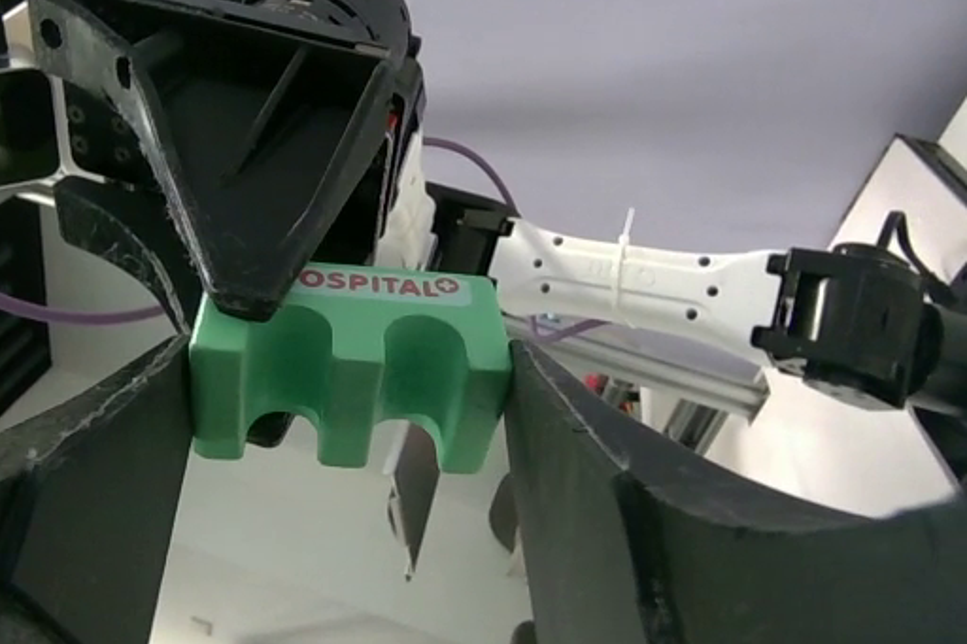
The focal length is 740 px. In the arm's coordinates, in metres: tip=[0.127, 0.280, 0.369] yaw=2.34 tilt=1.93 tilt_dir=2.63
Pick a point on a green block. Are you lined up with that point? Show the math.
Green block: at (365, 346)
Going straight down, the gripper lands at: (411, 379)
Error right in the picture ≈ -0.002 m
Error up in the picture ≈ -0.018 m (measured in the arm's xy plane; from this camera angle, the point appears above the landing spot)
Picture right, in the arm's axes = (cos(yaw), sin(yaw)) = (cos(2.34), sin(2.34)) = (-0.696, 0.718)
Picture up, in the arm's axes = (-sin(yaw), cos(yaw)) = (-0.718, -0.696)
Move = error right × picture right + error up × picture up = -0.002 × (-0.696, 0.718) + (-0.018) × (-0.718, -0.696) = (0.014, 0.011) m
Target = tip + move = (0.127, 0.280) + (0.014, 0.011) = (0.141, 0.291) m
Distance to move = √(0.014² + 0.011²) = 0.018 m
Lined up (within 0.02 m)? 0.018 < 0.02, so yes
